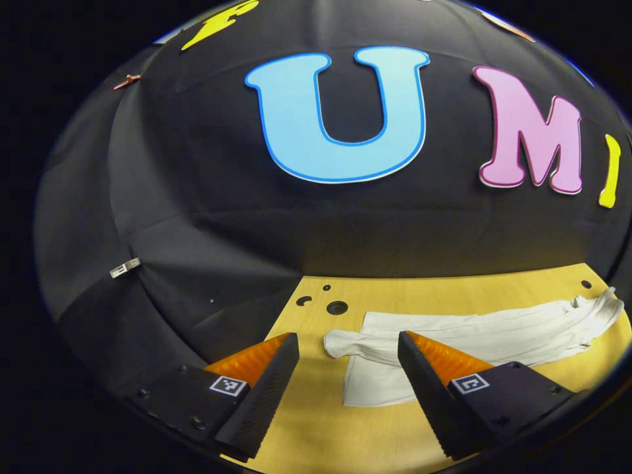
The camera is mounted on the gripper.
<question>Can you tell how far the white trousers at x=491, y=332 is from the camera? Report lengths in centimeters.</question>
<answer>Around 28.7cm</answer>
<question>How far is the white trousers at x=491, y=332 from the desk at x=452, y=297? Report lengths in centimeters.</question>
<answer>Around 16.6cm</answer>
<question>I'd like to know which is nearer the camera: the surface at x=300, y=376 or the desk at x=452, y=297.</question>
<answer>The surface at x=300, y=376</answer>
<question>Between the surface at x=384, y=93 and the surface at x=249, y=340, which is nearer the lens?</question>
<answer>The surface at x=384, y=93</answer>
